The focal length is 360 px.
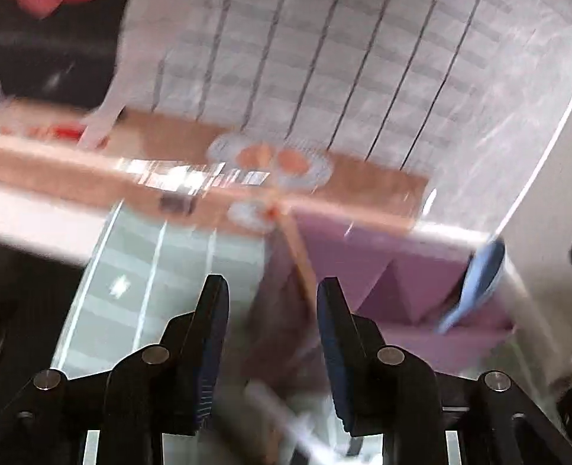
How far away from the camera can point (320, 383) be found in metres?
0.245

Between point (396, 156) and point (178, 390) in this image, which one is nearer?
point (178, 390)

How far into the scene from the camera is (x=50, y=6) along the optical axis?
0.209 meters

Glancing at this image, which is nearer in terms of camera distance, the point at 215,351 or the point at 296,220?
the point at 215,351

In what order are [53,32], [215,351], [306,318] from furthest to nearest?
[53,32], [306,318], [215,351]

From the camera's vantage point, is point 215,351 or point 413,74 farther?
point 413,74

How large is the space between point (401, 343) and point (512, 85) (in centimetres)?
27.5

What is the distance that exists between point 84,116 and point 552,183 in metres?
0.502

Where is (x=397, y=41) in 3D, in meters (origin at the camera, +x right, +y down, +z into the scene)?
(0.095, -0.156, 0.261)

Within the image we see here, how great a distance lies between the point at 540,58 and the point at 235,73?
30.7cm

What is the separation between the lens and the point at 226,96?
0.284 metres

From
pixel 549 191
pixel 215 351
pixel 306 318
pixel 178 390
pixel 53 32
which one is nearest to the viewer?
pixel 178 390

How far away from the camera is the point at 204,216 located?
1.138 feet

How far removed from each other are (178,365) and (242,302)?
0.777ft

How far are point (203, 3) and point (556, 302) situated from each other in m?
0.449

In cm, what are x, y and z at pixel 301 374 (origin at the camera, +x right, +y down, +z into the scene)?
(1.1, 9.7, 23.5)

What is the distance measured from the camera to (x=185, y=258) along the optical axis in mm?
326

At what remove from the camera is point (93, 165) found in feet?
1.002

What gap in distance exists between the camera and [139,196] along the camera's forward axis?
326mm

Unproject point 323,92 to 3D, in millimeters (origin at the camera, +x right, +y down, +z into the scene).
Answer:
(32, -117, 289)

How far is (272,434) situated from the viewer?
23.0 cm

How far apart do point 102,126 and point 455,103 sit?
330 millimetres

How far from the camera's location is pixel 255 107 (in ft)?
0.962
